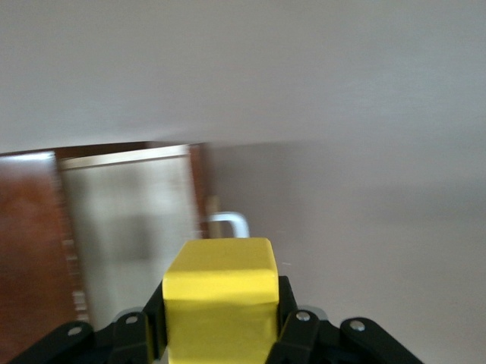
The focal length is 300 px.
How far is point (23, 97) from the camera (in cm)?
49.6
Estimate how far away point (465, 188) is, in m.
0.424
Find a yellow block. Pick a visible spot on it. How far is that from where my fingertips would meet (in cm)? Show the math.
Where the fingertips would meet: pixel (225, 290), depth ≈ 16.4 cm
Yellow block: pixel (221, 299), depth ≈ 13.4 cm
Forward = object depth − fingertip depth = 13.4 − 16.4 = -3.0 cm
Right of the fingertips ≈ 0.0 cm
Down from the fingertips ≈ -0.6 cm
Total distance = √(forward² + right² + down²) = √((-3.0)² + 0.0² + (-0.6)²) = 3.1 cm
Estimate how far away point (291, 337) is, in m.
0.100
